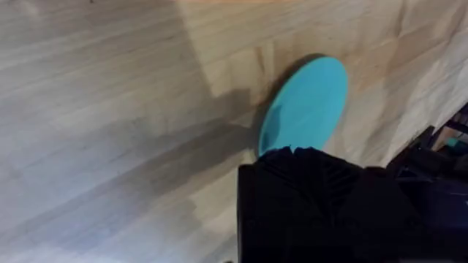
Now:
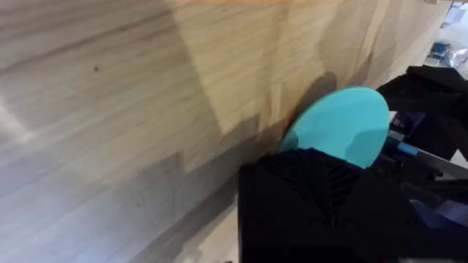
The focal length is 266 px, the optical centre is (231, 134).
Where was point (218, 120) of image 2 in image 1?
[204, 64]
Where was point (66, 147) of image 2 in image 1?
[75, 59]
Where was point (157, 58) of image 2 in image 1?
[142, 1]
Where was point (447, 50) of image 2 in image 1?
out of view
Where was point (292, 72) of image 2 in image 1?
[284, 32]
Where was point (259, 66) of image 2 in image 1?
[243, 20]
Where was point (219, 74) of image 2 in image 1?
[201, 22]
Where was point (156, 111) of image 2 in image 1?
[144, 44]
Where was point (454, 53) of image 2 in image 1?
out of view
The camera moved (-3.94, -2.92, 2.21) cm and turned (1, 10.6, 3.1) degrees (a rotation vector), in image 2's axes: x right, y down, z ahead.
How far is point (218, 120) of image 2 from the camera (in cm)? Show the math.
Match in image 1: (204, 64)
Lens distortion: small
Corrected for the turn = (204, 64) rotated by (-1, -10.6, -3.1) degrees = (149, 69)
Disparity in x = 149 − 218 = -69 px
Pixels from centre = 149 − 231 = -82 px
Depth = (focal length × move right − pixels from centre × move ahead) / disparity = (266 × (-3.94) − (-82) × 2.21) / (-69) = (-1048.04 − (-181.22)) / (-69) = -866.82 / (-69) = 12.6 cm
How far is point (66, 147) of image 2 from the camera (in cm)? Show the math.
Match in image 1: (75, 59)
Lens distortion: small
Corrected for the turn = (75, 59) rotated by (-1, -10.6, -3.1) degrees = (-4, 65)
Disparity in y = 65 − 147 = -82 px
Pixels from centre = 65 − 134 = -69 px
Depth = (focal length × move down − pixels from centre × move ahead) / disparity = (266 × (-2.92) − (-69) × 2.21) / (-82) = (-776.72 − (-152.49)) / (-82) = -624.23 / (-82) = 7.6 cm
